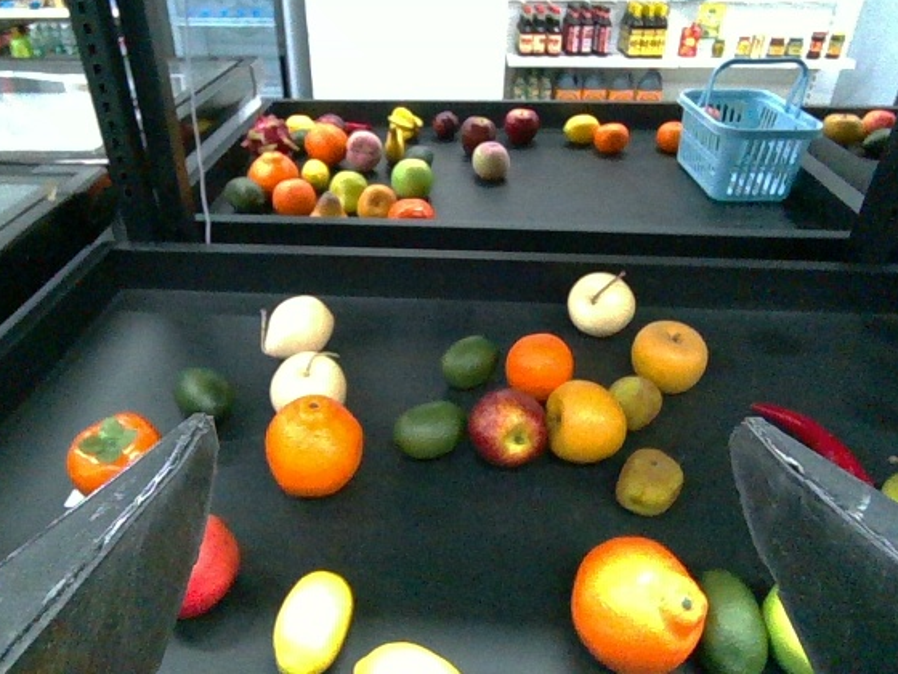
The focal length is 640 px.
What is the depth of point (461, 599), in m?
0.557
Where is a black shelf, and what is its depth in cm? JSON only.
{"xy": [467, 554], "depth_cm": 59.5}
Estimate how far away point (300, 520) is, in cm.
62.8
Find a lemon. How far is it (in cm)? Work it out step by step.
Pixel: (313, 621)
Opposite edges: (275, 621), (351, 621)
Size in the image = 351 - 275 = 76 px
Actual size: about 6.1 cm
Depth = focal length * actual size / size in the image = 640 * 6.1 / 76 = 51.4 cm
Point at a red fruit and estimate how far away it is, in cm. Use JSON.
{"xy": [210, 565], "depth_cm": 52.1}
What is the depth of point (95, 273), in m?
0.943
